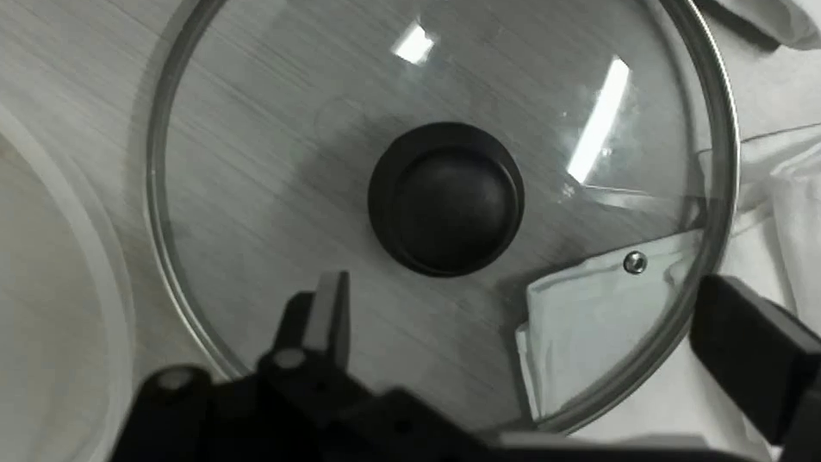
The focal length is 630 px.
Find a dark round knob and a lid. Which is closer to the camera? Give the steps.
Dark round knob: at (447, 179), depth ≈ 21.7 cm
Lid: at (444, 102), depth ≈ 26.7 cm
Depths: 21.7 < 26.7
Closer to the camera: dark round knob
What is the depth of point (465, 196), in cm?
21.7
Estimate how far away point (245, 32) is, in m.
0.260
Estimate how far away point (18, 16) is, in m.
0.257
